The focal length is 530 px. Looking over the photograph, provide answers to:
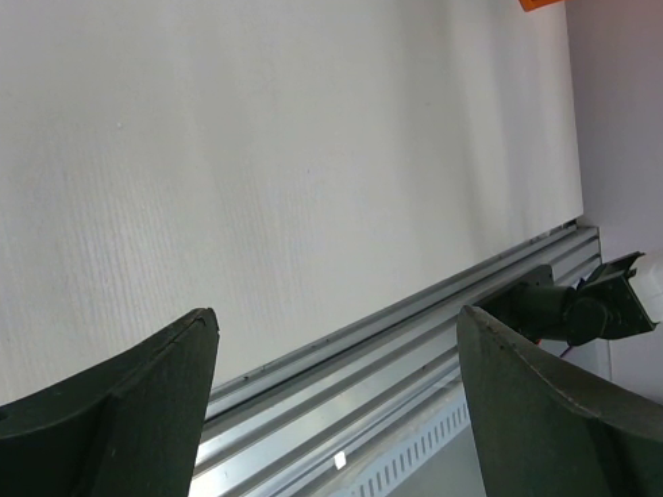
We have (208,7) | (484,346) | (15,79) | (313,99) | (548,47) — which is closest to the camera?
(484,346)

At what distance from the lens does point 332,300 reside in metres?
0.414

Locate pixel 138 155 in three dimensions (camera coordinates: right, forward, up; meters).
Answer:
(-0.110, 0.300, 0.053)

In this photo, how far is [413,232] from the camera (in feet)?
1.611

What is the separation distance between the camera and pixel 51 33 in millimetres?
267

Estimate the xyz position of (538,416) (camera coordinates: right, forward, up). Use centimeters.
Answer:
(3.5, 8.9, -2.9)

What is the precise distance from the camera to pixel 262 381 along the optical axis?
14.60 inches

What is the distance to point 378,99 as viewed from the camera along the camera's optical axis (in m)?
0.454

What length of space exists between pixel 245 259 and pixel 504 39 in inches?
17.85

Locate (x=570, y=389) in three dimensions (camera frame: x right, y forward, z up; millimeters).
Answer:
(40, 87, -23)

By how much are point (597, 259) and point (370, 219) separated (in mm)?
566

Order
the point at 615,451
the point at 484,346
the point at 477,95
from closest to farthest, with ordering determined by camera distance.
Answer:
the point at 615,451 < the point at 484,346 < the point at 477,95

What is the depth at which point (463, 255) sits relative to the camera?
55.4 cm

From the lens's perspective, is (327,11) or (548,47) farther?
(548,47)

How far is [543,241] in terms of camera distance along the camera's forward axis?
72.5cm

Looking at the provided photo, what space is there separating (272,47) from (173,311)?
0.633 feet

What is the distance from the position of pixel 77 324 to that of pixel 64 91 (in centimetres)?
12.1

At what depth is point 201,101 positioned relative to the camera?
0.329m

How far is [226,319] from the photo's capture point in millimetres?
344

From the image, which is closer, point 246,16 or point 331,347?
point 246,16

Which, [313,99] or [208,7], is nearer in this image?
[208,7]

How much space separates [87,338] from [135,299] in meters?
0.033

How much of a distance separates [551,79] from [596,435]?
753mm
